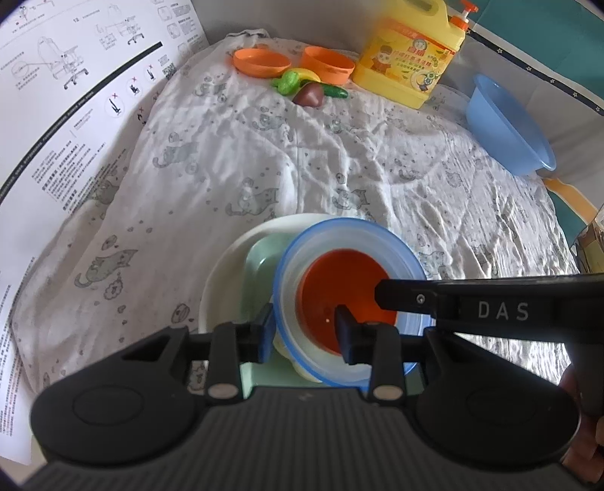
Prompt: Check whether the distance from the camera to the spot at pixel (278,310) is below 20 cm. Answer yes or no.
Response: yes

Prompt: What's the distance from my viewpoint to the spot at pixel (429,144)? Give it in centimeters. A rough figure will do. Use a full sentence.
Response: Looking through the camera, the spot at pixel (429,144) is about 41 cm away.

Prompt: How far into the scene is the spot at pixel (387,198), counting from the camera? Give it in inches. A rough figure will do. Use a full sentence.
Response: Relative to the camera, the spot at pixel (387,198) sits at a depth of 12 in.

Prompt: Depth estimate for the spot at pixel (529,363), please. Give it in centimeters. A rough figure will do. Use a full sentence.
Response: Relative to the camera, the spot at pixel (529,363) sits at a depth of 24 cm.

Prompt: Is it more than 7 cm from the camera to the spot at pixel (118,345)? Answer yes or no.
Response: yes

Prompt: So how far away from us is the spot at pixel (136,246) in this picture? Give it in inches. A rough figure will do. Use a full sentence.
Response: Along the camera's viewing axis, the spot at pixel (136,246) is 8 in out.

